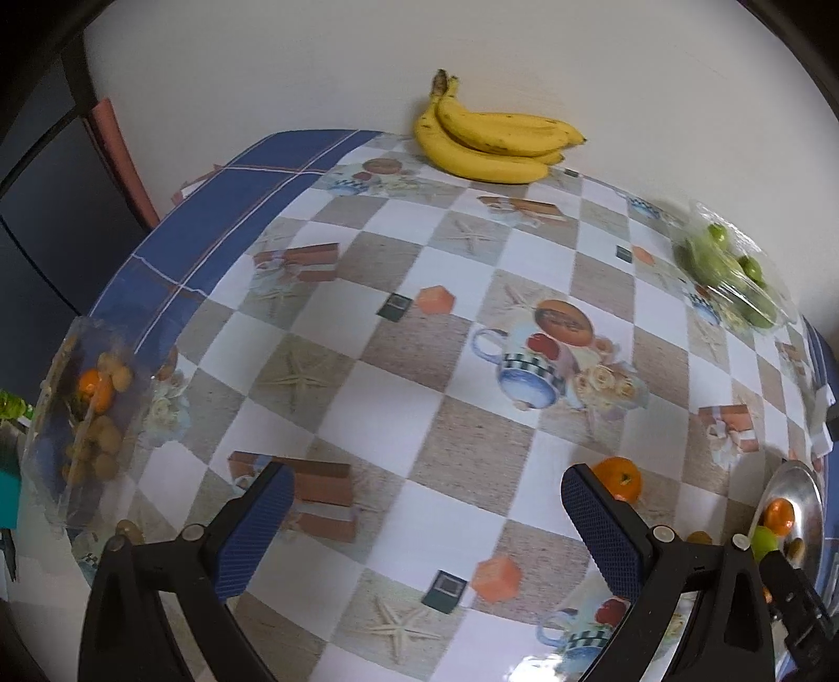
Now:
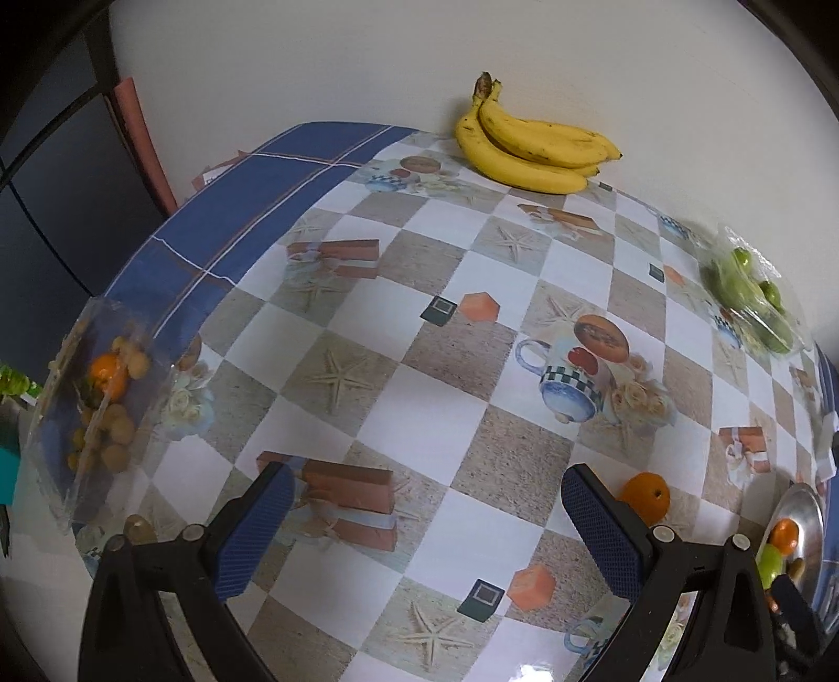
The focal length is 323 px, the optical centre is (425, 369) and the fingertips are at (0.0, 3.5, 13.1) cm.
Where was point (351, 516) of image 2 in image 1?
[314, 510]
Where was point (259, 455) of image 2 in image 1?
[230, 456]
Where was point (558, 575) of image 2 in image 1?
[524, 566]
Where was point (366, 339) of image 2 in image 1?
[325, 340]
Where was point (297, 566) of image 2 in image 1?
[269, 561]
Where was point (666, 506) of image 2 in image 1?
[637, 490]
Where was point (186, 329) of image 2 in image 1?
[164, 341]
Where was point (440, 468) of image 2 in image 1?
[396, 460]
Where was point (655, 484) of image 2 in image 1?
[625, 468]
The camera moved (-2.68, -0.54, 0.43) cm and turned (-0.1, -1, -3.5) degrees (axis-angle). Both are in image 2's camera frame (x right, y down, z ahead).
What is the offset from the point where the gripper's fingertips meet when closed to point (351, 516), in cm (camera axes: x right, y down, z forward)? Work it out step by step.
Match in image 1: (314, 510)
Lens distortion: too large to triangulate
Depth ≈ 17.6 cm
Right of the camera ≈ -4.4 cm
Down from the camera ≈ 8.8 cm
From the fingertips = (right, down, depth) - fingertips = (-4.4, 8.8, 17.6) - (0.0, 3.5, 13.1) = (-4.4, 5.3, 4.5) cm
Is that point where the fingertips would close? no
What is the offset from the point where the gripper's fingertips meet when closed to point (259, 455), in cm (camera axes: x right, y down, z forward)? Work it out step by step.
Match in image 1: (230, 456)
Lens distortion: too large to triangulate
Depth ≈ 19.1 cm
Right of the camera ≈ -11.1 cm
Down from the camera ≈ 5.8 cm
From the fingertips = (right, down, depth) - fingertips = (-11.1, 5.8, 19.1) - (0.0, 3.5, 13.1) = (-11.1, 2.3, 6.0) cm
Is that point where the fingertips would close? no
